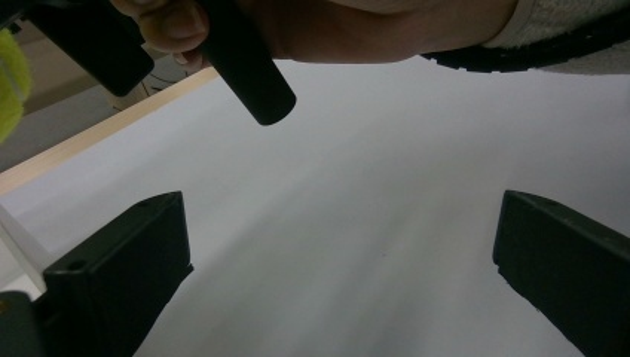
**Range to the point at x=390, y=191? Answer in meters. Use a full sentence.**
The distance between the lens and the point at x=390, y=191 is 0.278 m.

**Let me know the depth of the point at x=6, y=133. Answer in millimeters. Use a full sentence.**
The point at x=6, y=133 appears at a camera distance of 109 mm.

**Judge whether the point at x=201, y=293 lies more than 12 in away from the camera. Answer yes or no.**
no

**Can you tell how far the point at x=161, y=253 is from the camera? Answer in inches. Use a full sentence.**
Measured from the camera, the point at x=161, y=253 is 3.0 in away.

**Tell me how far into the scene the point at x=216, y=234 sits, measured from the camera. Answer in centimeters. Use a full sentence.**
Along the camera's viewing axis, the point at x=216, y=234 is 25.9 cm out.

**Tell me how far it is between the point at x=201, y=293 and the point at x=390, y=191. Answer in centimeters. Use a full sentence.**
The point at x=201, y=293 and the point at x=390, y=191 sit about 16.8 cm from each other.

